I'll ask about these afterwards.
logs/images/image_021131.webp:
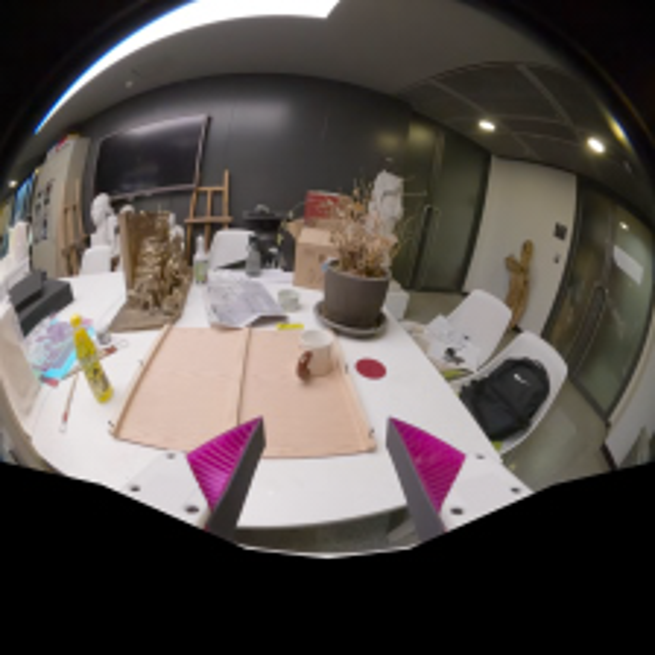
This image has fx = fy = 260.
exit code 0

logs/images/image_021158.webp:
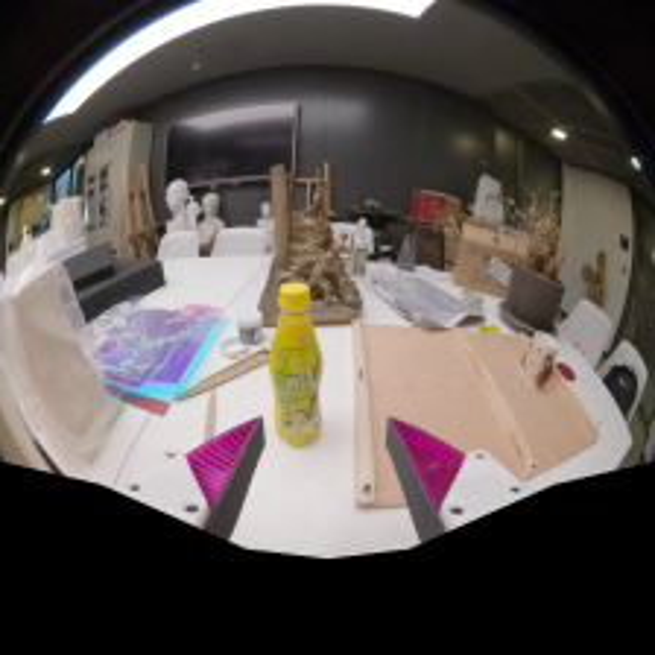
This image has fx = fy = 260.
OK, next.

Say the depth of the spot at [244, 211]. 238.7cm
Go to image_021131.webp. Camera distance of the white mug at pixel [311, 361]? 63.1cm
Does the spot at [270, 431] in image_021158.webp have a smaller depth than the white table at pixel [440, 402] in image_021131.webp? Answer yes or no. yes
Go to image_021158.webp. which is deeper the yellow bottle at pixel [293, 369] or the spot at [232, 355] the spot at [232, 355]
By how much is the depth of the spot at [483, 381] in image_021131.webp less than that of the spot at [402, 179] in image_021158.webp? 122.9cm
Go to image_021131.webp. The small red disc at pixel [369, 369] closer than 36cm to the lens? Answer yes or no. no
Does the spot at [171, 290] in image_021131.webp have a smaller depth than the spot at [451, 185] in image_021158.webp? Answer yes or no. yes
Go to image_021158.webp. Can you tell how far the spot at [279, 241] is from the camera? 64.9cm
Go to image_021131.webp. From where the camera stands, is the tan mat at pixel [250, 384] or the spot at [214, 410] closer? the spot at [214, 410]
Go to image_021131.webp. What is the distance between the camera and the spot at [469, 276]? 389.6cm
